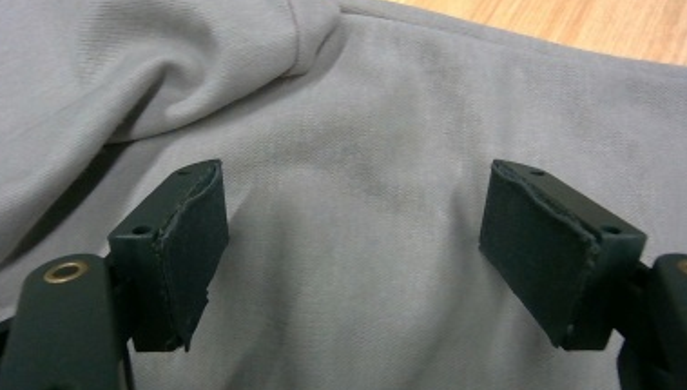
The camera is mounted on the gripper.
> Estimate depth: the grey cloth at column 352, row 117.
Close to 155mm.
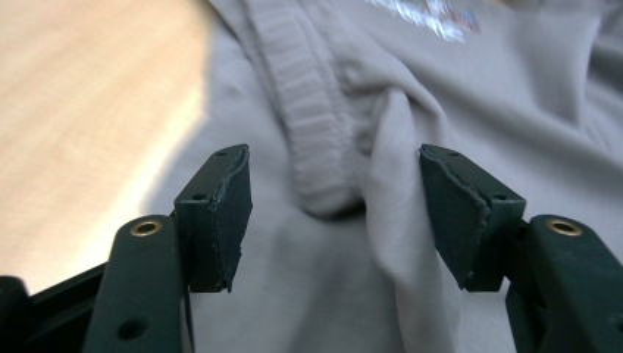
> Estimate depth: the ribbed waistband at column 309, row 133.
Close to 171mm.
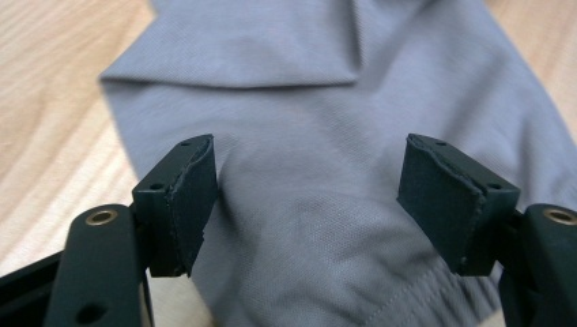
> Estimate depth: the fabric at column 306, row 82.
Close to 132mm.
